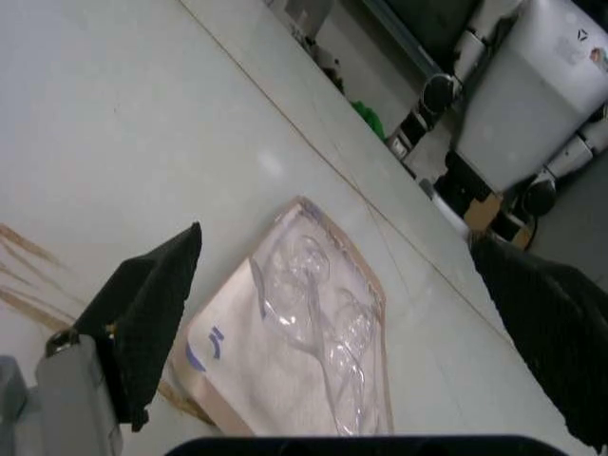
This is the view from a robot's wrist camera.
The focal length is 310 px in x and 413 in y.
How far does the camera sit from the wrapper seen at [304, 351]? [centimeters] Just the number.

15.4

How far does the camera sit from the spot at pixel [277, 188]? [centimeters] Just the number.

27.5

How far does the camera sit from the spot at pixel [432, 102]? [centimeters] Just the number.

70.1

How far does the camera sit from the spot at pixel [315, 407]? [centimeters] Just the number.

14.2

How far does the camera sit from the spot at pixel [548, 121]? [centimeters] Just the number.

57.2

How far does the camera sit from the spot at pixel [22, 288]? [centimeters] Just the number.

11.9

